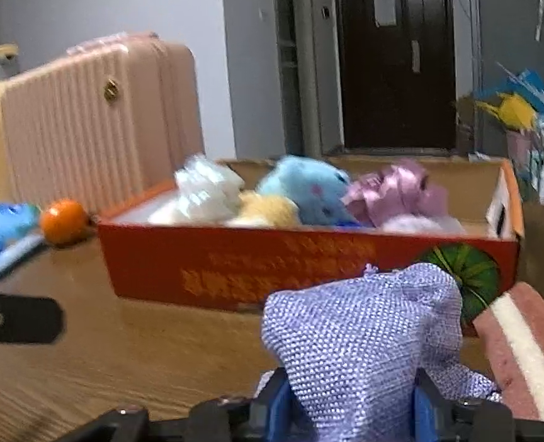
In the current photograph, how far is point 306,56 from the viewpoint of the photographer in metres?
4.04

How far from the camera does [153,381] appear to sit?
27.8 cm

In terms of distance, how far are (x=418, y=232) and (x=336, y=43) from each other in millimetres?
4756

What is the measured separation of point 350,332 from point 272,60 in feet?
11.53

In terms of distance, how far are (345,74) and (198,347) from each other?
15.592 ft

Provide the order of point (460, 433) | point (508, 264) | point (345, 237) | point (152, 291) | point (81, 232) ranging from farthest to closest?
point (81, 232) → point (152, 291) → point (345, 237) → point (508, 264) → point (460, 433)

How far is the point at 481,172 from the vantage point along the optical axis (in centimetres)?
44.5

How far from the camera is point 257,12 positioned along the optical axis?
3.10 meters

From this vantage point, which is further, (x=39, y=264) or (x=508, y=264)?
(x=39, y=264)

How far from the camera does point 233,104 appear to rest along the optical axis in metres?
2.93

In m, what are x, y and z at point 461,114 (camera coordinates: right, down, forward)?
(1.784, -1.057, 4.178)

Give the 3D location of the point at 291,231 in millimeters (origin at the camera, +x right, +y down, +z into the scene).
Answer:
(13, 7, 298)

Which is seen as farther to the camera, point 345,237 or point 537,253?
point 537,253

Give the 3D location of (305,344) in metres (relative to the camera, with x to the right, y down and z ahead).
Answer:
(0.009, 0.034, 0.125)

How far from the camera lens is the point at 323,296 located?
5.66 inches

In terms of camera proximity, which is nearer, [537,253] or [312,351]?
[312,351]

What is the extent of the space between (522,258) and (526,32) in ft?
8.90

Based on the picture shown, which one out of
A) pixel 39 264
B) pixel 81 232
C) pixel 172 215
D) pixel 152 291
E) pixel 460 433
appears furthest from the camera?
pixel 81 232

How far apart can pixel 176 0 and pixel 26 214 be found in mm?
2641

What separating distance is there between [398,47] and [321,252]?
182.44 inches

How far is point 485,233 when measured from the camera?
436mm

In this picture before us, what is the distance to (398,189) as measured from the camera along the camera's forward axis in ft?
0.98

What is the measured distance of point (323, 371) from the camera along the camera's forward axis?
118 mm
